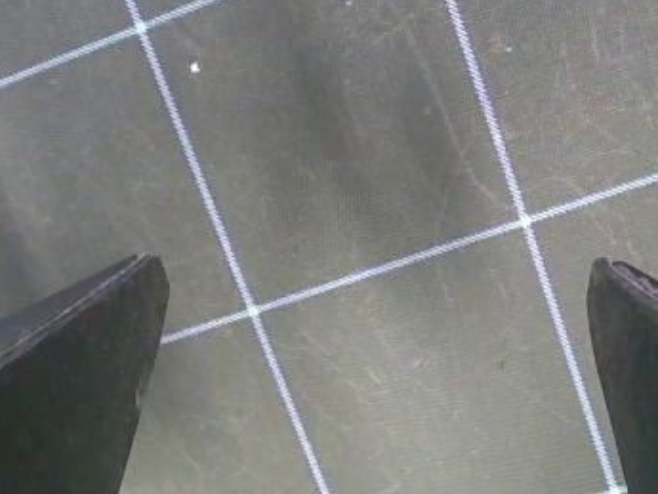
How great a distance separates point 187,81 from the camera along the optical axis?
10.36 inches

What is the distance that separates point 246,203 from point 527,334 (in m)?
0.111

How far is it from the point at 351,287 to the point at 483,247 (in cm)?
4.9

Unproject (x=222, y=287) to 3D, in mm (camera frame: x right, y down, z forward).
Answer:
(-39, 14, 280)

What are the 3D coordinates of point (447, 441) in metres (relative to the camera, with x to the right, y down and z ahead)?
(0.044, 0.072, 0.281)

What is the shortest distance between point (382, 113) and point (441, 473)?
136 millimetres

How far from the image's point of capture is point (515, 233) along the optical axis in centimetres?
25.8

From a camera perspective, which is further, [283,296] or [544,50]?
[283,296]

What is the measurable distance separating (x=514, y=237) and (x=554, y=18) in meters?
0.076

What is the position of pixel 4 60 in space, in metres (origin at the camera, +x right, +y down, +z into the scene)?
(-0.116, -0.067, 0.272)

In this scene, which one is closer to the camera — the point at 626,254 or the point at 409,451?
the point at 626,254

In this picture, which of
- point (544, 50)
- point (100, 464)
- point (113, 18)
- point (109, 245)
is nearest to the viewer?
point (100, 464)

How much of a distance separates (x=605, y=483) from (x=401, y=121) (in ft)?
0.503

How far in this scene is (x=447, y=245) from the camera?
26.3 centimetres

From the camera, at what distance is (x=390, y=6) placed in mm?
246

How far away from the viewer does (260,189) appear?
0.269 metres

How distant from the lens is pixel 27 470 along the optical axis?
0.101m

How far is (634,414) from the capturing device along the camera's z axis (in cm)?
12.1

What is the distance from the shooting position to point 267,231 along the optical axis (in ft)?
0.892

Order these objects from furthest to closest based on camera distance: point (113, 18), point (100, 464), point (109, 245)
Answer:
point (109, 245)
point (113, 18)
point (100, 464)

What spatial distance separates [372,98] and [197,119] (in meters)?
0.063

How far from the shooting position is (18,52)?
27.1 cm
